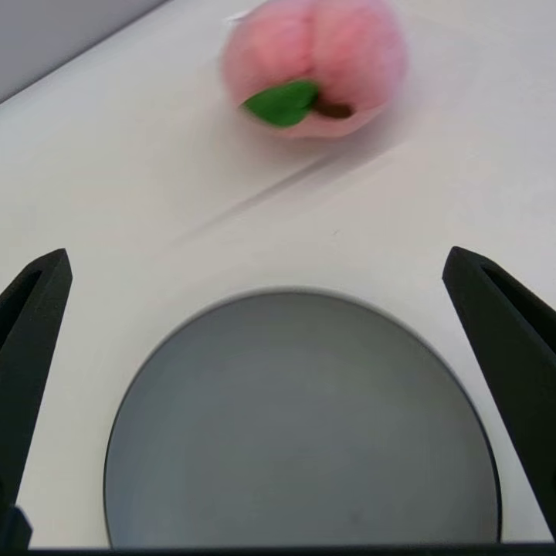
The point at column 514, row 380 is 22 cm above the table.
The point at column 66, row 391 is 0 cm above the table.
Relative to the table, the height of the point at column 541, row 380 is 23 cm.
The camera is 32 cm above the table.
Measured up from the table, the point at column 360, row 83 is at 7 cm.
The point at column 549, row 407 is 23 cm above the table.
